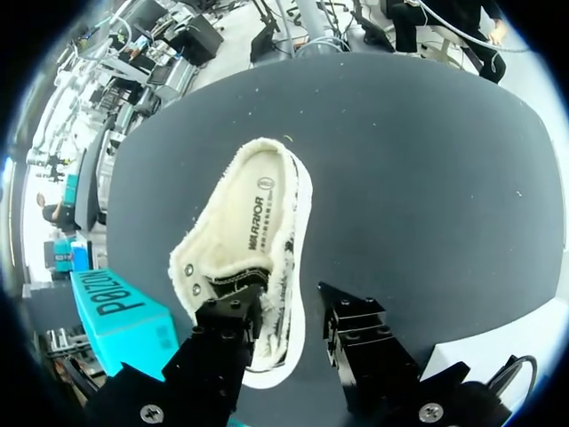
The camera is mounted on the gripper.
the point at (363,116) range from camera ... 173 millimeters.
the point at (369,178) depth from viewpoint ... 170 millimeters.
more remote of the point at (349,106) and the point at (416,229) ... The point at (349,106).
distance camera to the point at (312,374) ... 171 millimeters.
